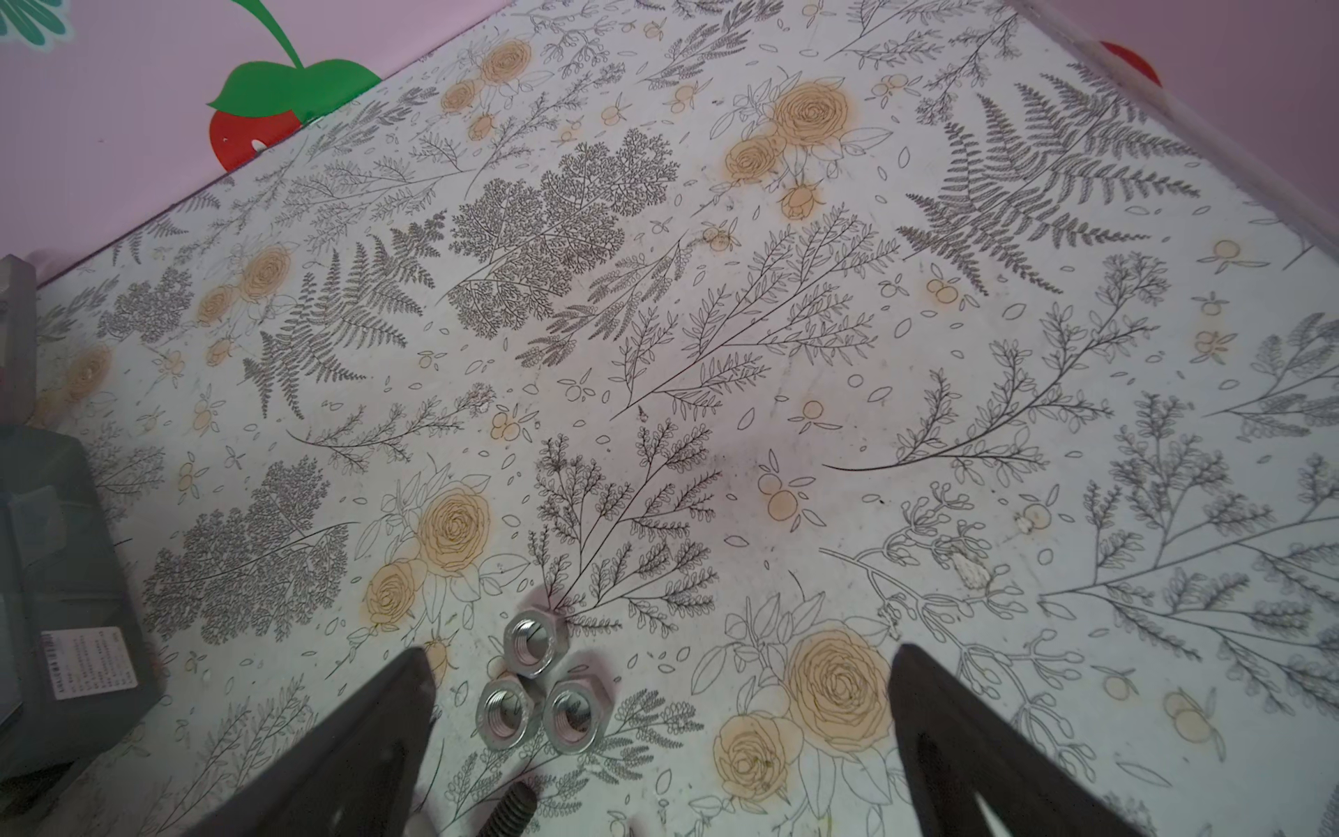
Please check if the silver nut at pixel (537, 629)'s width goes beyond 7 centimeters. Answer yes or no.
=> no
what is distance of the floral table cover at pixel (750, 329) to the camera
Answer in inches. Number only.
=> 9.1
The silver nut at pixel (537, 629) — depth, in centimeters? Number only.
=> 20.3
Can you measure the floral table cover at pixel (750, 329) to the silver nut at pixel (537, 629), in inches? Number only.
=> 6.4
